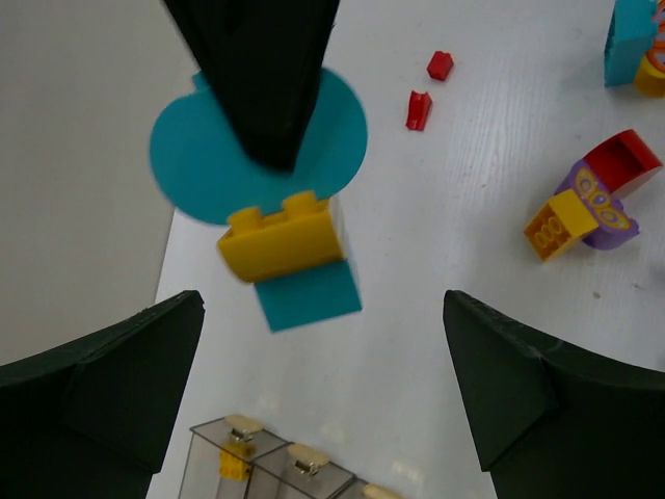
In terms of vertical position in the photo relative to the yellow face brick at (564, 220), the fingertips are further down.
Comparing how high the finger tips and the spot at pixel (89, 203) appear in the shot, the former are lower.
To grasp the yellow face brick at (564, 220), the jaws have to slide right.
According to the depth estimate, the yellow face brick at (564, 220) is 27.4 cm from the camera.
